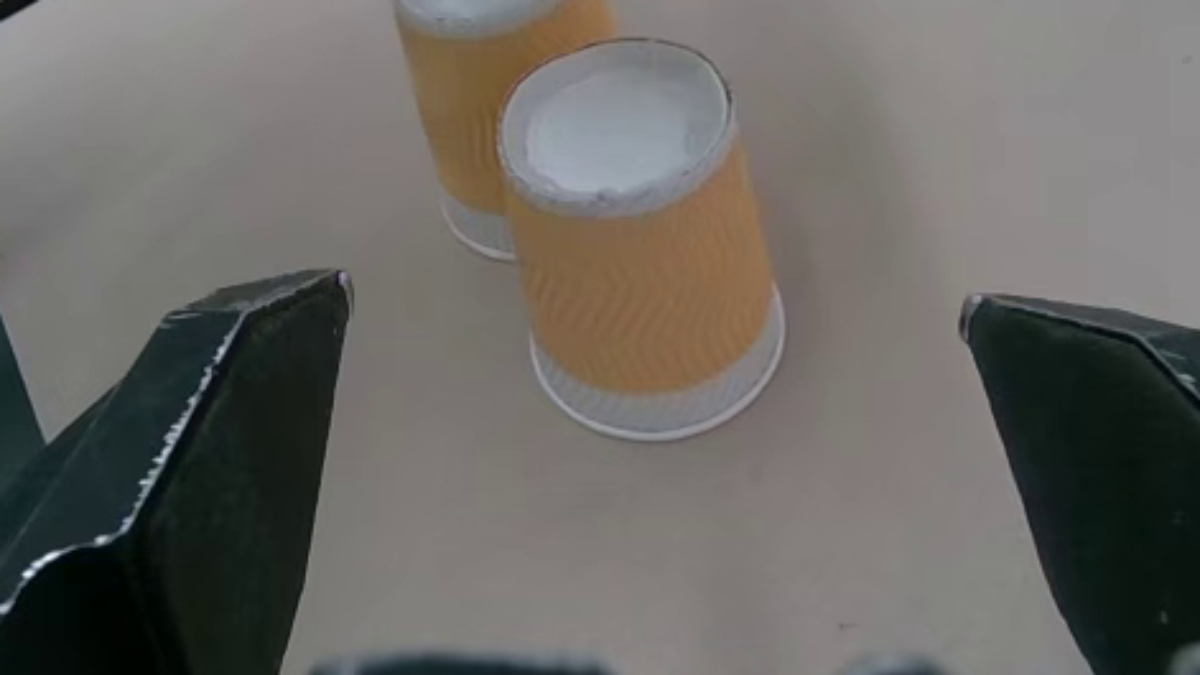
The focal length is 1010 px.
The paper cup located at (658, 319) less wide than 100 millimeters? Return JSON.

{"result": true}

